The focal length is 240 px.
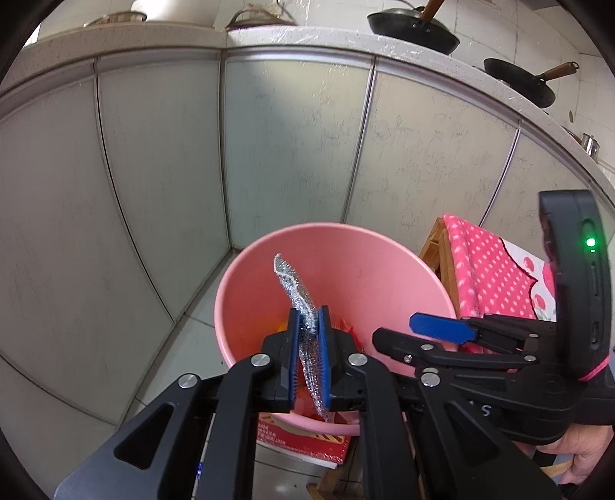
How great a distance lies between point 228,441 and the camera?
40mm

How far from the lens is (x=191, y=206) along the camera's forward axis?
1.781 ft

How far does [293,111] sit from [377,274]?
1.423 feet

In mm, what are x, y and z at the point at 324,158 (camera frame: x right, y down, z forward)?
(39, -235, 553)

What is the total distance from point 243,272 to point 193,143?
0.433 meters

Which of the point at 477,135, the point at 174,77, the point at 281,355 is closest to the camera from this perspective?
the point at 281,355

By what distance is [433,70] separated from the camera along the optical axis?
0.333 meters

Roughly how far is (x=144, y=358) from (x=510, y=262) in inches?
30.92

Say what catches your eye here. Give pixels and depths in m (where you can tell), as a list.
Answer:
- pink dotted towel [488,269]: 0.247 m
- pink bucket [365,269]: 0.296 m
- red carton [303,442]: 0.268 m
- silvery bubble-wrap sheet [296,289]

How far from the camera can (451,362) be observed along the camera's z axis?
0.091 meters

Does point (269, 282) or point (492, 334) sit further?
point (269, 282)

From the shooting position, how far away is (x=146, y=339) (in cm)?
45.3

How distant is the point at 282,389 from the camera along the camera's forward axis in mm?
66

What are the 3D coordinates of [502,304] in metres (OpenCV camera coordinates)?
(0.230, 0.060, 0.206)

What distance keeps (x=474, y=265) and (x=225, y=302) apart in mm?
289

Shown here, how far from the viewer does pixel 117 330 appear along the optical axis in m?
0.349

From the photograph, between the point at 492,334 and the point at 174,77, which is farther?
the point at 174,77

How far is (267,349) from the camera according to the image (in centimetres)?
8.9
